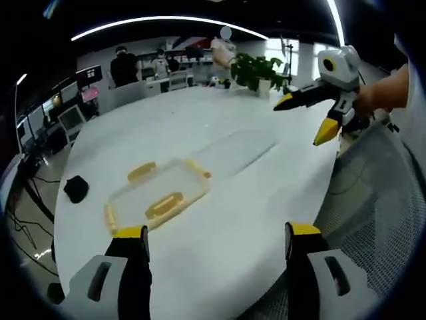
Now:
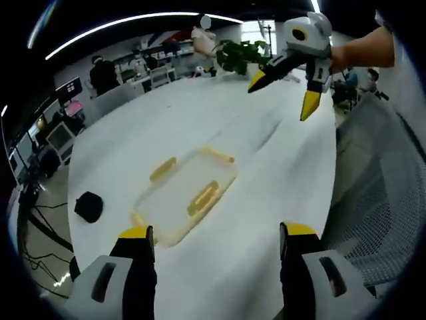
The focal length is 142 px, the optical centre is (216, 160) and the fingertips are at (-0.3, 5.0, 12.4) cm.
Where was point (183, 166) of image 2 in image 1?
[162, 172]
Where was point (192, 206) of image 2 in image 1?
[150, 210]
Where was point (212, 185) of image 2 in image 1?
[174, 195]
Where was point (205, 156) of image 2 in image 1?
[185, 167]
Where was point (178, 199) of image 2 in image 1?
[146, 201]
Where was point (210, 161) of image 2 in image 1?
[188, 173]
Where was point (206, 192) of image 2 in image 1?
[167, 200]
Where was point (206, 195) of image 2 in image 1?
[167, 203]
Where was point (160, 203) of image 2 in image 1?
[132, 201]
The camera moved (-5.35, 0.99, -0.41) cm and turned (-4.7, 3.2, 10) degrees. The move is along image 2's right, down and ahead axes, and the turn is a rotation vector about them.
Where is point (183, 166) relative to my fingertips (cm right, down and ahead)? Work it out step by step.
In image 1: (162, 172)
Lens distortion: too large to triangulate
Depth ≈ 26.9 cm
Right of the camera ≈ -6.4 cm
Down from the camera ≈ 1.1 cm
From the fingertips = (right, down, depth) - fingertips = (-6.4, 1.1, 26.9) - (-0.3, 5.0, 12.4) = (-6.1, -3.9, 14.5) cm
Between the fingers? no
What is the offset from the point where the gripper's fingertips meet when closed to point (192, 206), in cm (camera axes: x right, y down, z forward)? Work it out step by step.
In image 1: (150, 210)
Lens distortion: too large to triangulate
Depth ≈ 16.9 cm
Right of the camera ≈ -3.1 cm
Down from the camera ≈ 5.7 cm
From the fingertips = (right, down, depth) - fingertips = (-3.1, 5.7, 16.9) - (-0.3, 5.0, 12.4) = (-2.8, 0.7, 4.5) cm
Between the fingers? no
